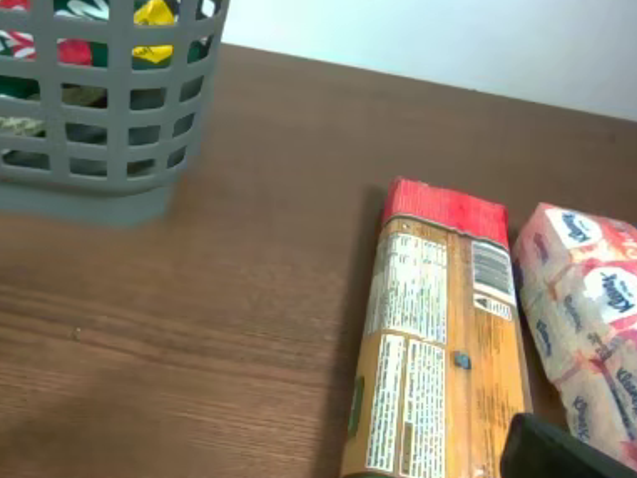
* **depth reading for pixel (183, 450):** 9.3in
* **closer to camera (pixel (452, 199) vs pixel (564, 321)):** Pixel (564, 321)
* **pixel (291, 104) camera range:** 19.9in
